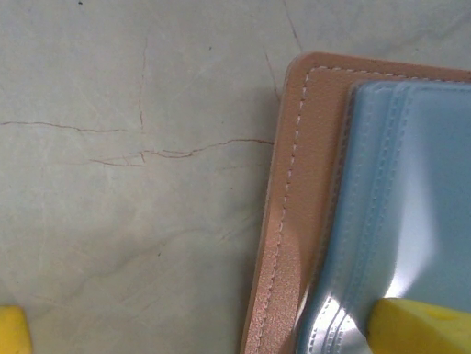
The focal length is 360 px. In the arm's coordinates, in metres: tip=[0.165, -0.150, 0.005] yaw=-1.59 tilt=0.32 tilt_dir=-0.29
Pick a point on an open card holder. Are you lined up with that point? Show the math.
Open card holder: pixel (284, 235)
Spot straight below the gripper: (197, 318)
Offset right in the image ~ 0.020 m
Offset up in the image ~ 0.023 m
Image right, in the arm's axes = (cos(yaw), sin(yaw)) = (cos(-1.59), sin(-1.59)) = (-0.019, -1.000)
Image up, in the arm's axes = (-sin(yaw), cos(yaw)) = (1.000, -0.019)
Move = offset right * image right + offset up * image up = 0.020 * (-0.019, -1.000) + 0.023 * (1.000, -0.019) = (0.023, -0.020) m
Target = tip + move = (0.165, -0.150) + (0.023, -0.020) = (0.188, -0.170) m
Length of the move = sqrt(0.023**2 + (-0.020)**2) = 0.030 m
Lined up (within 0.02 m)? 0.030 >= 0.02, so no
